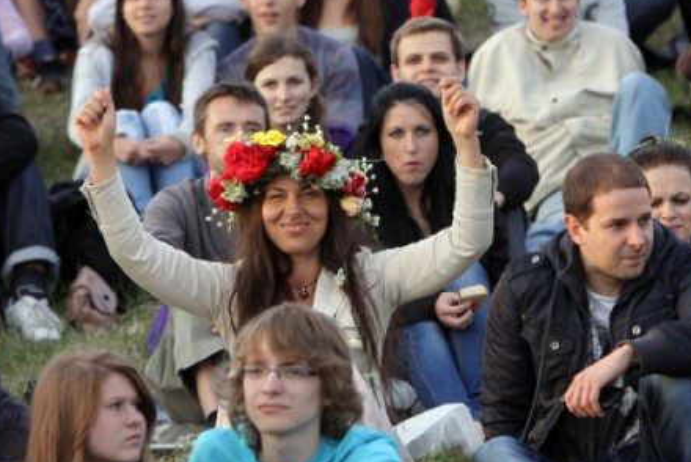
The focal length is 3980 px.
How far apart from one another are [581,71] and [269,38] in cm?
193

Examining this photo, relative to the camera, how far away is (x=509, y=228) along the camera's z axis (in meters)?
16.3

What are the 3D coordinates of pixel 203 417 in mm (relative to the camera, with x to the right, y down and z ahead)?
(-524, 686, 14661)

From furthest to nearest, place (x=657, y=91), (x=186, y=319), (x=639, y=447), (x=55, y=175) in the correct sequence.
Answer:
(x=55, y=175)
(x=657, y=91)
(x=186, y=319)
(x=639, y=447)

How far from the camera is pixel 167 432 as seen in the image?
14.5 m

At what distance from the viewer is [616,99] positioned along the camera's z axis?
17370 millimetres

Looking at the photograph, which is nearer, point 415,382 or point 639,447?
point 639,447

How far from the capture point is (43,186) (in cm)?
1782

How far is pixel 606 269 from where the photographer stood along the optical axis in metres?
11.7

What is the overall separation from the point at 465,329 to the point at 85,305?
2.63 metres

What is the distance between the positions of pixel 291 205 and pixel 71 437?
2538 millimetres

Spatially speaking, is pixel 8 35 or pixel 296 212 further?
pixel 8 35

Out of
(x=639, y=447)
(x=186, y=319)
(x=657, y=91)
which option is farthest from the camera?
(x=657, y=91)

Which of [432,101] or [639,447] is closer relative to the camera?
[639,447]

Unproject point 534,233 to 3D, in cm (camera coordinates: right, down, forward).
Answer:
(81, 1, 1710)

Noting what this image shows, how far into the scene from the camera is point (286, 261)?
12.7 metres

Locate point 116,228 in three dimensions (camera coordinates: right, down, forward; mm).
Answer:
(-695, -7, 12088)

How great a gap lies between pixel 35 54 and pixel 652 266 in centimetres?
1156

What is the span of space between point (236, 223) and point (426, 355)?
2252 mm

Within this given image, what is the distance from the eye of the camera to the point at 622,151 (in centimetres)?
1701

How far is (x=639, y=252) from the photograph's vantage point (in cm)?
1164

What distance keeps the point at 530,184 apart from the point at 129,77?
3.08m

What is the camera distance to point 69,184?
731 inches
